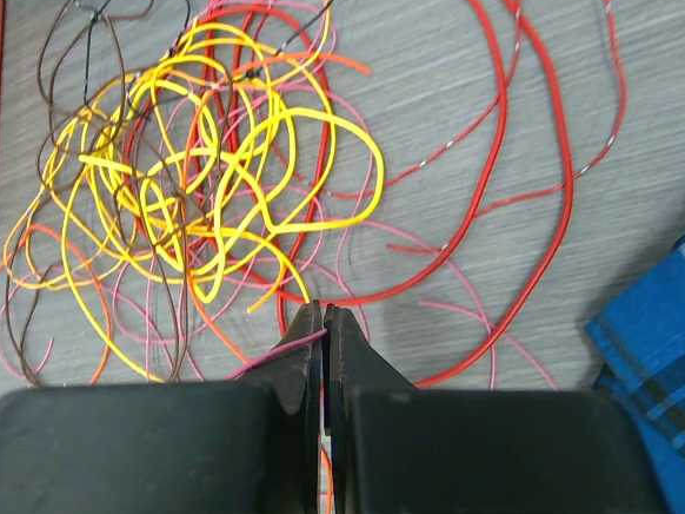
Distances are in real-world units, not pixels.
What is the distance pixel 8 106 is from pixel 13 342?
17.6cm

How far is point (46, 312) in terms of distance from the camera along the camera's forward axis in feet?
0.99

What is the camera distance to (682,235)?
175mm

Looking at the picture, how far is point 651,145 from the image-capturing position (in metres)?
0.18

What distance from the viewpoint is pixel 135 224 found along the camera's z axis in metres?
0.28

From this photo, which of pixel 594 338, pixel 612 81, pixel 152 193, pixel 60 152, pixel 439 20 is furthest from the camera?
pixel 60 152

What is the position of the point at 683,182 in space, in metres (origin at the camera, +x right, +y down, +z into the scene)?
(0.131, -0.029, 0.177)

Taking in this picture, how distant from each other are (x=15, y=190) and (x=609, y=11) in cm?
37.5

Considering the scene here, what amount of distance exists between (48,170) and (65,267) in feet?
0.29

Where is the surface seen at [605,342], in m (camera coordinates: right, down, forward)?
(0.096, 0.031, 0.167)

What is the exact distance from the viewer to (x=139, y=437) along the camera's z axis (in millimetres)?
32

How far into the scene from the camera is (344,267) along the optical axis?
0.23 meters

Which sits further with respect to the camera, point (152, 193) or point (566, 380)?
point (152, 193)

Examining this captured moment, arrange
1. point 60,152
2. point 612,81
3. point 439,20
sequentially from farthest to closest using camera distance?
1. point 60,152
2. point 439,20
3. point 612,81

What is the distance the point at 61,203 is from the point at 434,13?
0.26 metres

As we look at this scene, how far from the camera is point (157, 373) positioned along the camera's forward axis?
0.26 m

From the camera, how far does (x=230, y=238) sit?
0.814 feet

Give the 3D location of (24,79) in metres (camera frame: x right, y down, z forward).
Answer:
(-0.235, -0.131, 0.337)

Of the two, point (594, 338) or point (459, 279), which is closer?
point (594, 338)

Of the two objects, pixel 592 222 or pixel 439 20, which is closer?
pixel 592 222

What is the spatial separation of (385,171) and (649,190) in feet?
0.36

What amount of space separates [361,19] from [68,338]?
0.854 feet

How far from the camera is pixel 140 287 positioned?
27.3 cm
